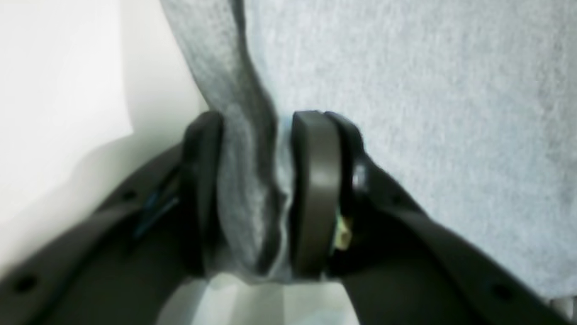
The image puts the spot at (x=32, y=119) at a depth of 106 millimetres.
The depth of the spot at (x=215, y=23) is 120 millimetres.
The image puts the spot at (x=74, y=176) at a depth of 114 millimetres.
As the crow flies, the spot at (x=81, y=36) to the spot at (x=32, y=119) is 28 millimetres.
